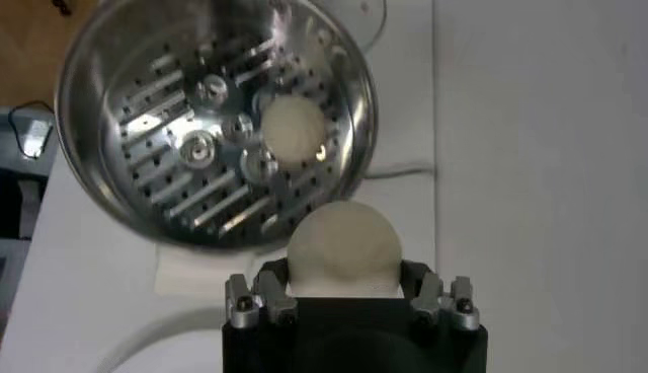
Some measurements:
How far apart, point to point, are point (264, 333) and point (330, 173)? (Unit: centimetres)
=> It's about 26.9 centimetres.
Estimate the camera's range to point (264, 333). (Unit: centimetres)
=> Roughly 14.1 centimetres.
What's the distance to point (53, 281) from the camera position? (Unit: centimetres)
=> About 44.0 centimetres.
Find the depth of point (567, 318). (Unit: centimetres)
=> The depth is 58.0 centimetres.
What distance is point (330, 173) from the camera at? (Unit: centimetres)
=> Depth: 39.6 centimetres.
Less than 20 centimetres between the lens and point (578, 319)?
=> no
